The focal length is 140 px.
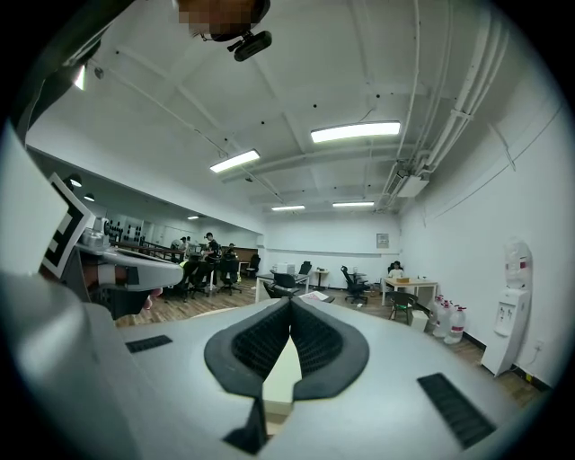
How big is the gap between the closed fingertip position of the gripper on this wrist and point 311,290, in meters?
4.912

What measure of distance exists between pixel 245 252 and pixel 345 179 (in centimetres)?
554.0

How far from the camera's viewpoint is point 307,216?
230.75 inches

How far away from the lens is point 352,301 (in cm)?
337.0

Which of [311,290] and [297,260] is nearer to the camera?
[311,290]

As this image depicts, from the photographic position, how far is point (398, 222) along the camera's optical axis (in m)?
4.389

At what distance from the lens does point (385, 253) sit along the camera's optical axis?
174.36 inches

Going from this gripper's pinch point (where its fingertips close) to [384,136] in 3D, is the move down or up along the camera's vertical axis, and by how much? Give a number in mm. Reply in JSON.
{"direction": "up", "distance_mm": 1963}

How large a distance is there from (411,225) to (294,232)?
175.30 inches

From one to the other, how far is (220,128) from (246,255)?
18.220ft

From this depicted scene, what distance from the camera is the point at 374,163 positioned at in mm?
2852

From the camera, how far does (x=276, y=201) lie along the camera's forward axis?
5.220 meters

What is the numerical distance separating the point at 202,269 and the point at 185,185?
2.298 metres

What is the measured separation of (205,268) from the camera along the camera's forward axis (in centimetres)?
274.4

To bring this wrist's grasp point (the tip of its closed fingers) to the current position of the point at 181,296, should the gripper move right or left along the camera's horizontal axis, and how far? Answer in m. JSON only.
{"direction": "left", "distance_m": 2.462}

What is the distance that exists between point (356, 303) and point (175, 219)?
319.59 inches

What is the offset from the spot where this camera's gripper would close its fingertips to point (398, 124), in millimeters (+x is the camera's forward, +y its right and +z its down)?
(1056, 1386, -1410)

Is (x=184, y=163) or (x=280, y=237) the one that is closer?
(x=184, y=163)

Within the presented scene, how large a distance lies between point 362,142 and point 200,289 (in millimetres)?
5258

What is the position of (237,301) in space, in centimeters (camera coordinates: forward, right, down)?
(298.5, -126.2, 170.7)

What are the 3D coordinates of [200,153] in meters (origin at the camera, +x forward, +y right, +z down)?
(3.038, -2.435, -2.160)

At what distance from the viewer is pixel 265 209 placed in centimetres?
629.5

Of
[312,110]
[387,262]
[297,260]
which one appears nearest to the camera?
[312,110]

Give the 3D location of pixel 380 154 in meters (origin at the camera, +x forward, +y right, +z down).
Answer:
(2.412, 2.000, -1.705)

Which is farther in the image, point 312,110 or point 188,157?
point 188,157

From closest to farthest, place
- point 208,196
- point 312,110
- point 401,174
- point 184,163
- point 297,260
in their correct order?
1. point 312,110
2. point 401,174
3. point 184,163
4. point 208,196
5. point 297,260

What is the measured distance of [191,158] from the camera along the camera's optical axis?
3.079 m
